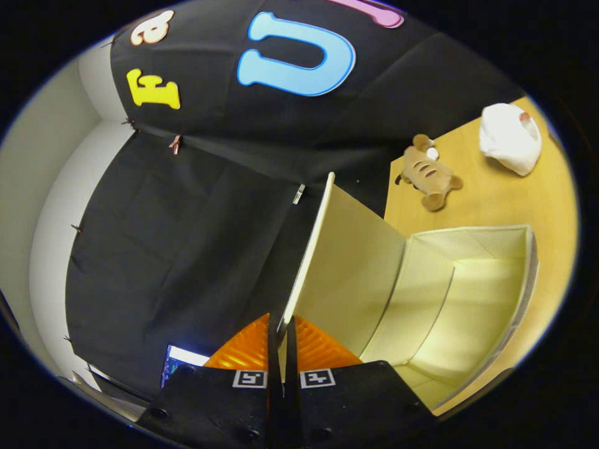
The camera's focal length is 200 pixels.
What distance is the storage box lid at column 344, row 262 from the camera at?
0.186 meters

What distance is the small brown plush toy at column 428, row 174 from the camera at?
0.415 meters

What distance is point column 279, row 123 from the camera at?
0.692 meters

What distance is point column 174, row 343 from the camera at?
0.665 meters

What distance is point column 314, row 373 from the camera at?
0.063 meters

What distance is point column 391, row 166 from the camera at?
0.725 meters

